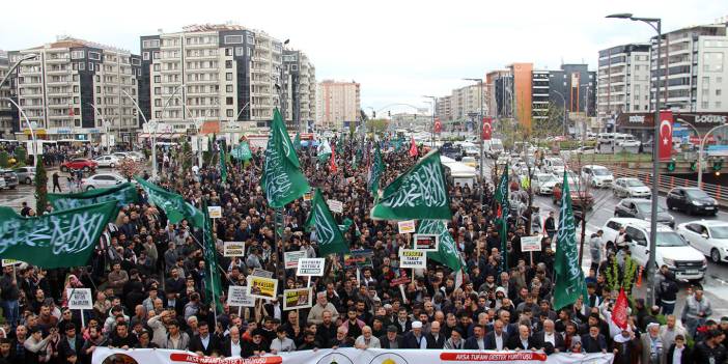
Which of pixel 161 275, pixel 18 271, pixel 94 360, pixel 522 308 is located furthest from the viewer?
pixel 161 275

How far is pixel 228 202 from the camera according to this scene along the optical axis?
75.5ft

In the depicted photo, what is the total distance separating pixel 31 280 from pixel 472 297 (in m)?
8.23

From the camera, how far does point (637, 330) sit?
10.2 metres

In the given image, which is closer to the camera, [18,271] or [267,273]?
[267,273]

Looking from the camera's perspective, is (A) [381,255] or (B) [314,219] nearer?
(B) [314,219]

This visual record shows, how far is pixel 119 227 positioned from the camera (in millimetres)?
18000

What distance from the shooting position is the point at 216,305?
1073cm

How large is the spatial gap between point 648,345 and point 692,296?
2.69m

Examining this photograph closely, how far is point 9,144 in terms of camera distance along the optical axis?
79.2m

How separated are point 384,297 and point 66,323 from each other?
17.3ft

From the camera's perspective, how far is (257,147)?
6306 centimetres

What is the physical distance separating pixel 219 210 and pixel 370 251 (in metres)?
6.07

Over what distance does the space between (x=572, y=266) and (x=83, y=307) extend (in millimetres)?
7766

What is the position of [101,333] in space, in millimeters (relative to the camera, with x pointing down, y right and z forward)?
(2196, -3814, 9875)

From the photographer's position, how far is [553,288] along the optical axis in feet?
41.4

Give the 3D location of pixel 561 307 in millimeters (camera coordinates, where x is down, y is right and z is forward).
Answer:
(2019, 3179, 10953)

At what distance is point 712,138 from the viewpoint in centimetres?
7238

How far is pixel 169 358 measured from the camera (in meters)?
9.05

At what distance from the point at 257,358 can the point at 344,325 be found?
1.46m

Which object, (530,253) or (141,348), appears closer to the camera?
(141,348)

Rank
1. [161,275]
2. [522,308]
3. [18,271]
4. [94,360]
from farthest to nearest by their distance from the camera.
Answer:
[161,275]
[18,271]
[522,308]
[94,360]

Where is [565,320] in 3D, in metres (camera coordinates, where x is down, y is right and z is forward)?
(2.09, 3.04, 10.26)
